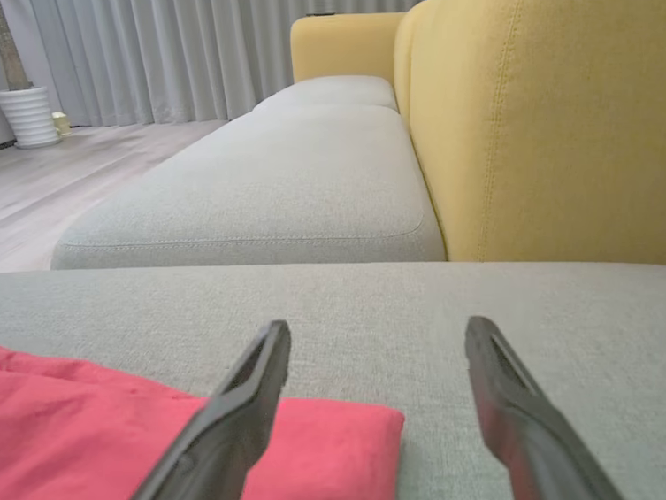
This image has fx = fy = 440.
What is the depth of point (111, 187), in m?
2.011
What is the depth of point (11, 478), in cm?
16.3
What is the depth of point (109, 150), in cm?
273.3
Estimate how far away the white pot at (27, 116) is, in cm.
279.0
